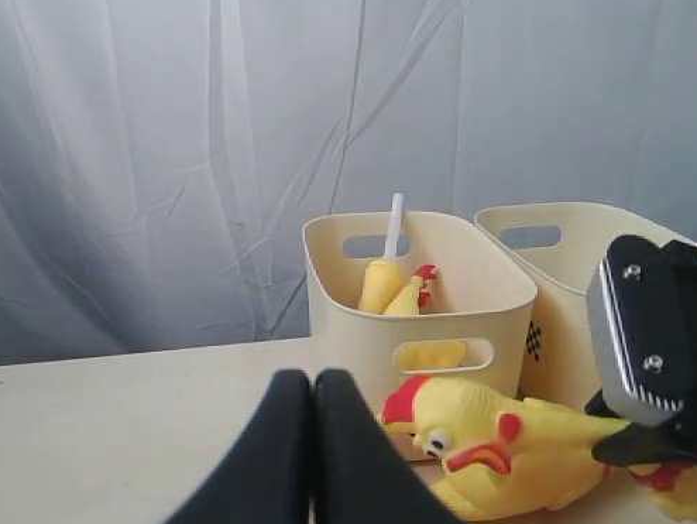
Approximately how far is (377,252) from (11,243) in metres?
0.511

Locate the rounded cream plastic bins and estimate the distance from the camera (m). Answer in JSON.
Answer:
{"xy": [352, 328], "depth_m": 0.540}

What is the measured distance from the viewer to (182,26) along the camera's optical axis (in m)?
0.767

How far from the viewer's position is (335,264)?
2.473 ft

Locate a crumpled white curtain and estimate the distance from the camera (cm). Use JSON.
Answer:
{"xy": [141, 95], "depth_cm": 79.6}

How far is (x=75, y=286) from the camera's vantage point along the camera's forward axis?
964 mm

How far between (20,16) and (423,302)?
21.75 inches

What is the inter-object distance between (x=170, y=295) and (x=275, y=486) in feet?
2.876

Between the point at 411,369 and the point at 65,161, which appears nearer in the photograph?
the point at 411,369

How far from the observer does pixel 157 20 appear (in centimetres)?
76.2

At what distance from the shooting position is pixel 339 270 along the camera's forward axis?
76.0 centimetres

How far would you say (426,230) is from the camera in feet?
2.516

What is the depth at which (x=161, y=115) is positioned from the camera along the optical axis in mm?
808

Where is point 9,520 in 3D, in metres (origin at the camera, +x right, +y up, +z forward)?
(-0.255, -0.194, 0.523)

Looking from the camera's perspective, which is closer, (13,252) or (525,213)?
(525,213)

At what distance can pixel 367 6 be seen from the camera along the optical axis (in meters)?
0.794

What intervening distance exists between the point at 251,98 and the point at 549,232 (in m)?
0.386

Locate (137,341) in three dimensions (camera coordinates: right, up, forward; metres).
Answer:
(-0.303, -0.113, 0.990)

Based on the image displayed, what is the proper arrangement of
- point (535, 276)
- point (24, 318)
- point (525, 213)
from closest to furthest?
point (535, 276) → point (525, 213) → point (24, 318)
